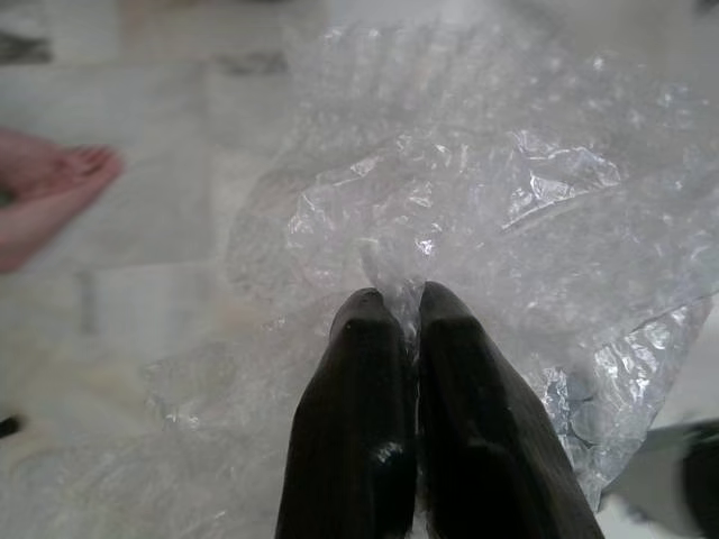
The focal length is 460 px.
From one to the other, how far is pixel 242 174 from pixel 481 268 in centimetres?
74.7

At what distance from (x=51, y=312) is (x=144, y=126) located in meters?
0.380

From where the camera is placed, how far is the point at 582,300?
115 millimetres

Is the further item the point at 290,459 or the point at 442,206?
the point at 442,206

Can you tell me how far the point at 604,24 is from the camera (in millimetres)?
863

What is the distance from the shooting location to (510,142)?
120 mm

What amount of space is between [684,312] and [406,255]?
0.085 m

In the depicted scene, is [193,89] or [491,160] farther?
[193,89]

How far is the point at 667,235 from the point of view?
0.121 metres

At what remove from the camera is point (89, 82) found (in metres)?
0.853

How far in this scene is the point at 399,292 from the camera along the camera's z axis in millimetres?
92

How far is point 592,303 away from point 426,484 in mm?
71

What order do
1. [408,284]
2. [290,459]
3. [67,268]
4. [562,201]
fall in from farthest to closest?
[67,268] → [562,201] → [408,284] → [290,459]

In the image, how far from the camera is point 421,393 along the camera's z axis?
73 mm

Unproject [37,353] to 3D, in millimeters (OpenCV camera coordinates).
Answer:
(-592, 152, 820)

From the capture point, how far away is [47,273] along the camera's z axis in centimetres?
82.3

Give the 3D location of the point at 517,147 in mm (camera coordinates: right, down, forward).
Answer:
(40, -32, 119)

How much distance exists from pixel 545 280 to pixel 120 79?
0.961m

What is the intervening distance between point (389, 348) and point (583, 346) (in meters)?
0.069

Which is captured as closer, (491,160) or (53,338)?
(491,160)

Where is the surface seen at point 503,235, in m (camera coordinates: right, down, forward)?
(0.035, -0.008, 0.113)

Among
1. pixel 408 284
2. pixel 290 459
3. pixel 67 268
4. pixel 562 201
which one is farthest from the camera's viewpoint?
pixel 67 268

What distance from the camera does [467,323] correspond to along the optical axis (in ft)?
0.242
